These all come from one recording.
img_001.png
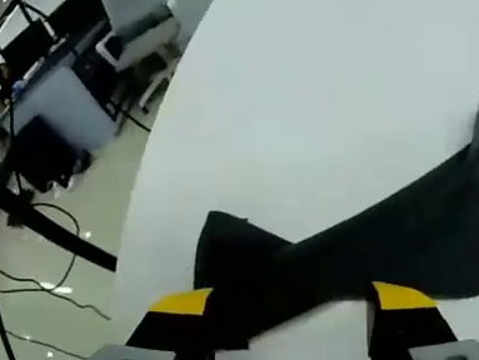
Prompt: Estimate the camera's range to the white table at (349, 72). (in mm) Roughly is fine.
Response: 231

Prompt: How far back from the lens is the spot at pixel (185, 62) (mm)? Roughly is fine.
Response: 376

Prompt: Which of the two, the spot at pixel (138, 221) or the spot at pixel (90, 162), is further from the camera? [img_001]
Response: spot at pixel (90, 162)

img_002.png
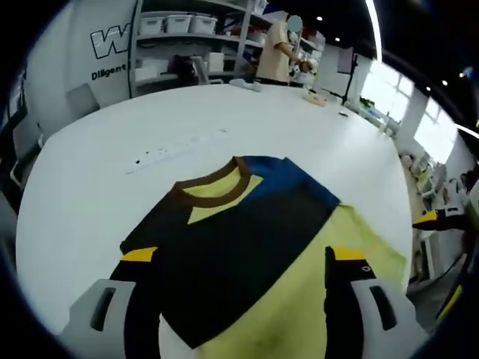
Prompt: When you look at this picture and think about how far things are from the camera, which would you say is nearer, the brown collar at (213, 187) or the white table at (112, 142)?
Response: brown collar

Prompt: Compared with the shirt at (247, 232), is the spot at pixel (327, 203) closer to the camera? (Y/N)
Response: N

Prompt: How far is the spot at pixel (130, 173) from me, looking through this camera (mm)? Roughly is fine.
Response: 243

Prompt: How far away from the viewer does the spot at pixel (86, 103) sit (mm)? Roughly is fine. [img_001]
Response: 1510

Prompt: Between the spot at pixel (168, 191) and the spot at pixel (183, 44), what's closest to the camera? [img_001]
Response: spot at pixel (168, 191)

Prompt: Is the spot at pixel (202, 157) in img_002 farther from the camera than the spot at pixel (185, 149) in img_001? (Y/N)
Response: Y

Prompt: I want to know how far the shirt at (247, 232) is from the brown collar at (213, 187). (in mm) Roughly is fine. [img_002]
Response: 92

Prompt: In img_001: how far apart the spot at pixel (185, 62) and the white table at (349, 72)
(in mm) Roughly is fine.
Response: 253

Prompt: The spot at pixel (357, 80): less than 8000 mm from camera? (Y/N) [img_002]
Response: Y

